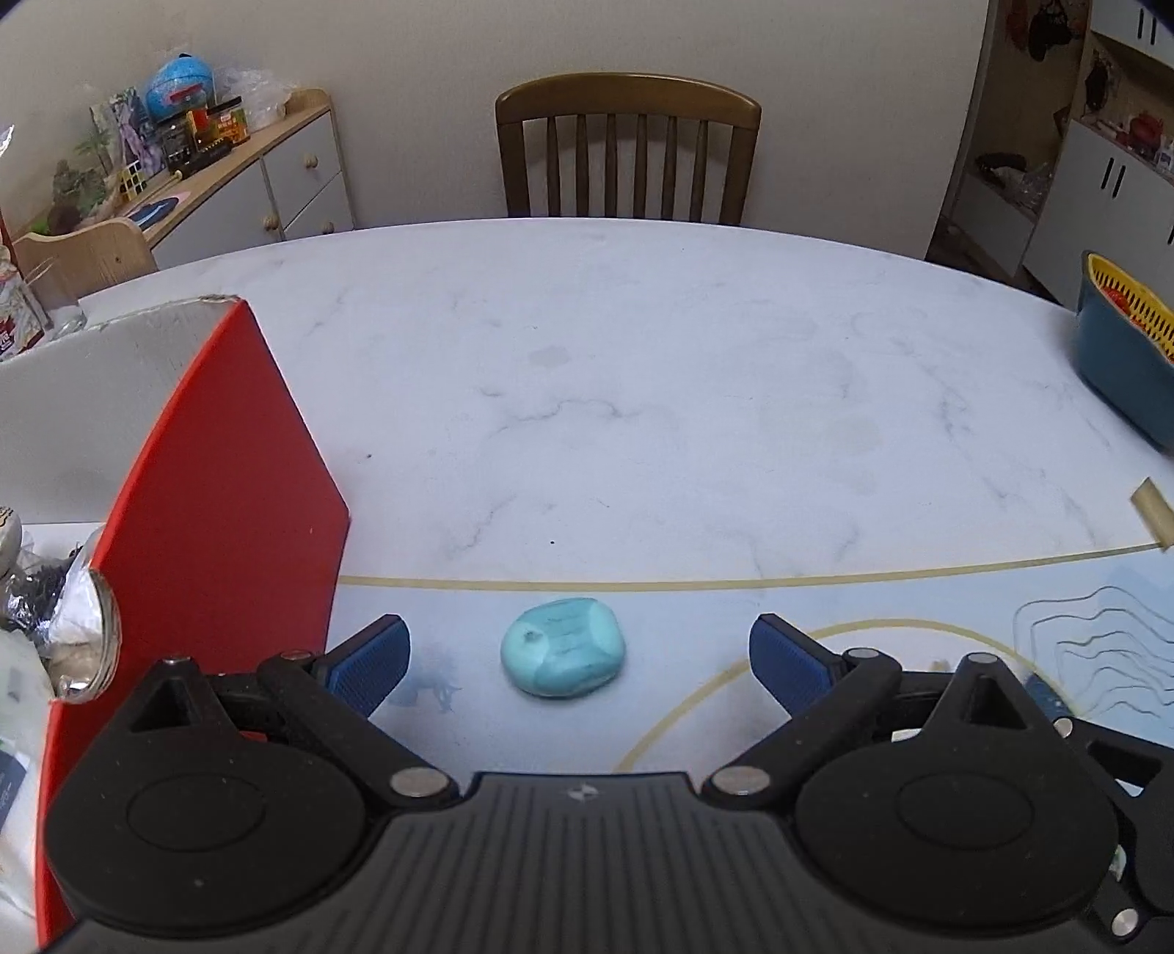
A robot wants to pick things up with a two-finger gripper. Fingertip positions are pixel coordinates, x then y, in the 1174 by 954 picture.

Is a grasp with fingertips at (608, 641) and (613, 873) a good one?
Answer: No

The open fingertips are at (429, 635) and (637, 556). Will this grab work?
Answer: No

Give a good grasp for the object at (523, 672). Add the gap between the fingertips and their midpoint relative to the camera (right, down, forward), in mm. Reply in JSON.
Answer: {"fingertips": [[540, 592], [588, 728]], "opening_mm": 52, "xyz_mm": [-6, 56, 176]}

